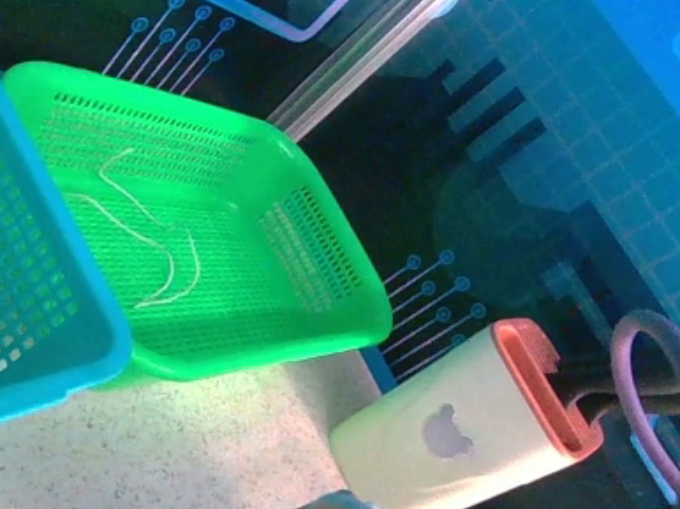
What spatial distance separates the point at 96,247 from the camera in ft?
1.866

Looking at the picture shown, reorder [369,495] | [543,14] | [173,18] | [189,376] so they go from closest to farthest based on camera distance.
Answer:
1. [189,376]
2. [369,495]
3. [173,18]
4. [543,14]

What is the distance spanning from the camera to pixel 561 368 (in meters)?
0.622

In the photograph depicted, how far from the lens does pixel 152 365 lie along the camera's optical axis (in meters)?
0.410

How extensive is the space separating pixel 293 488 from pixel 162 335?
17.4cm

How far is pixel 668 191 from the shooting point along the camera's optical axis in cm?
69.6

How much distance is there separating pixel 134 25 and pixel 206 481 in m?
0.442

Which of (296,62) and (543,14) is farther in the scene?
(296,62)

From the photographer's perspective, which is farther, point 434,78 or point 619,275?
point 434,78

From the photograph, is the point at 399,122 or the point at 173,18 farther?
the point at 399,122

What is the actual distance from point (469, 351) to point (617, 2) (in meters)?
0.406

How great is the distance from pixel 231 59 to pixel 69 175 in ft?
0.915

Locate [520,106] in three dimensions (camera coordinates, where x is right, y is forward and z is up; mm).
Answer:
(198, 779, 162)

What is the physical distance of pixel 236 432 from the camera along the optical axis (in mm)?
571

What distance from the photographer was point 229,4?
0.717 metres

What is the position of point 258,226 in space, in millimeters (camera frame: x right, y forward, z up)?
(-92, 768, 31)

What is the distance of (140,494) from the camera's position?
46.3 centimetres

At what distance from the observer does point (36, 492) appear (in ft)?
1.333

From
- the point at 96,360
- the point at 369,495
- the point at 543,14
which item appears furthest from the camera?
the point at 543,14

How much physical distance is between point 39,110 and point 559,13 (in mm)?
541

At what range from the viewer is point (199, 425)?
0.544 meters

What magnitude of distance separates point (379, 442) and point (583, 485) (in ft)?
0.828

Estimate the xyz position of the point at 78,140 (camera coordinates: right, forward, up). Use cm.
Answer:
(-21.9, 56.9, 9.6)
